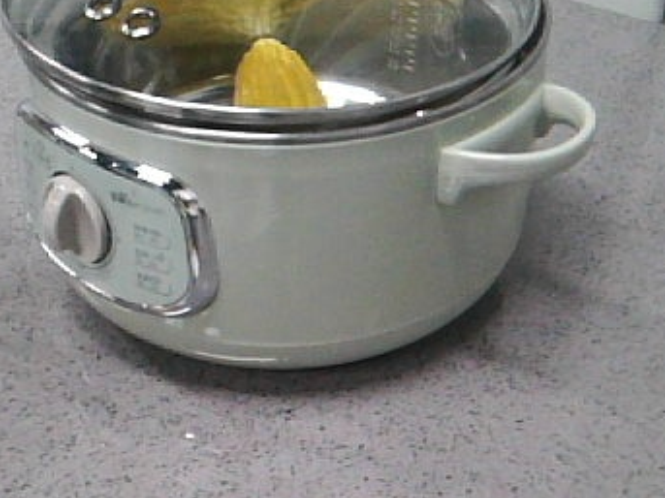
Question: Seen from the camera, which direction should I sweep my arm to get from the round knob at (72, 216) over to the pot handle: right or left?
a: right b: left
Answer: a

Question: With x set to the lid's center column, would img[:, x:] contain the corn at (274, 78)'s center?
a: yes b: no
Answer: b

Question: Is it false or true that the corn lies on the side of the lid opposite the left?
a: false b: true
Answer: a

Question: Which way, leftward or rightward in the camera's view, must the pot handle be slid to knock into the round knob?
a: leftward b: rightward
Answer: a

